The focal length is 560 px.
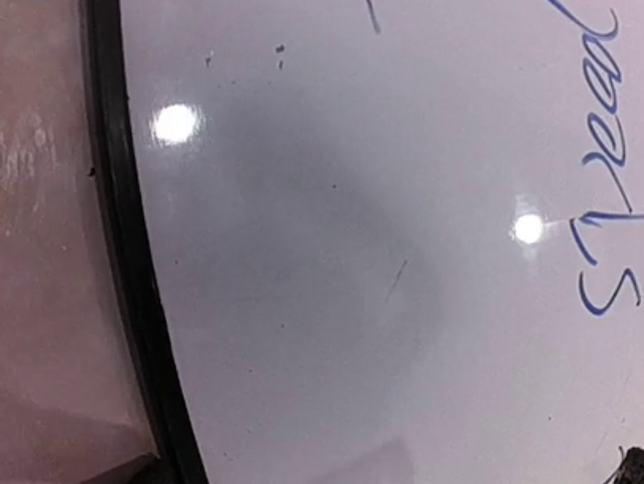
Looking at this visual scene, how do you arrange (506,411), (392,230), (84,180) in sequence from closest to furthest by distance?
(84,180)
(392,230)
(506,411)

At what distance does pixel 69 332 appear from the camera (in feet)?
0.30

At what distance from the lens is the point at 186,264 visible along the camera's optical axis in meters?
0.11

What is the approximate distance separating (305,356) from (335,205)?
0.04m

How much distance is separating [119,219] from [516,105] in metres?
0.12

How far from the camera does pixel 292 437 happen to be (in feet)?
0.39

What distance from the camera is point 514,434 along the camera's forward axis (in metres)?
0.16

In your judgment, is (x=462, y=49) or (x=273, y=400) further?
(x=462, y=49)

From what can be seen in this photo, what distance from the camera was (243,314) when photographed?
0.375ft

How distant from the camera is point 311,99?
12.4cm

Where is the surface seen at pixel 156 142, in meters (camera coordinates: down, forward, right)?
(-0.018, 0.102, -0.032)

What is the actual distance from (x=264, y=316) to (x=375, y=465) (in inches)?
1.97

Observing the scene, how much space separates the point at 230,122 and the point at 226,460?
0.228 feet

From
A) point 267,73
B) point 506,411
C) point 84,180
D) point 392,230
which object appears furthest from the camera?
point 506,411

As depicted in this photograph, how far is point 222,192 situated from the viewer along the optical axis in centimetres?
11.2

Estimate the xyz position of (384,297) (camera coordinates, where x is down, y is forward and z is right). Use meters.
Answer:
(0.014, 0.135, 0.015)

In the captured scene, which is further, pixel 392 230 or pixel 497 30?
pixel 497 30

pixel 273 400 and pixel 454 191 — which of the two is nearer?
pixel 273 400

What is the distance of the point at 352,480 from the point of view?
0.13 meters

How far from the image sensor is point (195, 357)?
0.352ft

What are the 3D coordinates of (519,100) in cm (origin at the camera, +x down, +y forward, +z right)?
(-4.5, 16.6, 6.2)

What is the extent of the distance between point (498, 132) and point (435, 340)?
0.07m

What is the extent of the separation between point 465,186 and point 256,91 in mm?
67
